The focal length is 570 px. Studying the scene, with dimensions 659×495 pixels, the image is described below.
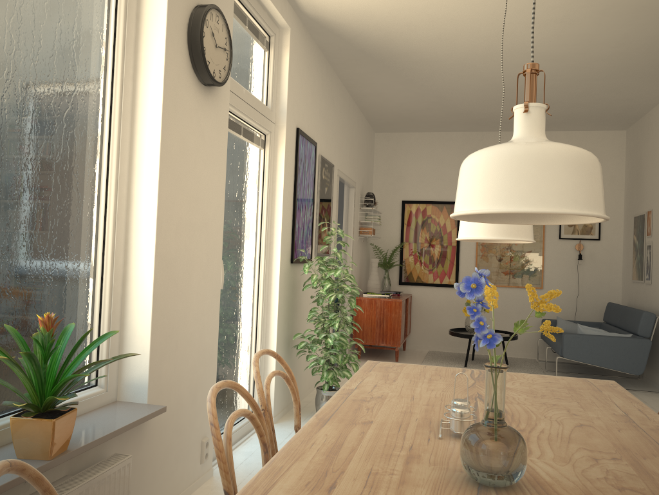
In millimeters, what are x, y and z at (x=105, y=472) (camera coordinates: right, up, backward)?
(-741, -759, -1891)

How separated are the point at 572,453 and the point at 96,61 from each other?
208cm

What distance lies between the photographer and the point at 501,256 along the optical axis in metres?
7.38

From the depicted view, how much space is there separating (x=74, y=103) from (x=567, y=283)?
21.4 feet

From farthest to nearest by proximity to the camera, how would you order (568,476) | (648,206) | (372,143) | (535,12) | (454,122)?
(372,143) > (454,122) > (648,206) > (535,12) > (568,476)

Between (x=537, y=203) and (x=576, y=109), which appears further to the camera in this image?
(x=576, y=109)

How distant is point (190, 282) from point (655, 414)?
6.25ft

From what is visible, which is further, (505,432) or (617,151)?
(617,151)

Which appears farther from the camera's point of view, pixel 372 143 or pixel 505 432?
pixel 372 143

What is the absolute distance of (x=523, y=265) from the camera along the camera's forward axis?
7.31 m

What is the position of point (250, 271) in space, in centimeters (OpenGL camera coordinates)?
(-52, -18, -372)

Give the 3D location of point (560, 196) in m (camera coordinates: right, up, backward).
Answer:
(0.31, 0.06, -0.77)

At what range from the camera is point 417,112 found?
6.67 metres

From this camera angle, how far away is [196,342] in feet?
8.98

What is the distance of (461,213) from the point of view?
2.75 feet

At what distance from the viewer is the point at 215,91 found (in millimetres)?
2848

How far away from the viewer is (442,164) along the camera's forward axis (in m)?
7.61

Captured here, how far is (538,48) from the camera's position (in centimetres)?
456

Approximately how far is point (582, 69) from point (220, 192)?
12.1ft

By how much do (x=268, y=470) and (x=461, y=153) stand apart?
6954 millimetres

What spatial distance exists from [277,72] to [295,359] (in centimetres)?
212

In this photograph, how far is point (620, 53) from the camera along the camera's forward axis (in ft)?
15.1

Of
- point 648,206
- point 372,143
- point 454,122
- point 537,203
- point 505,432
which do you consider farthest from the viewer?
point 372,143
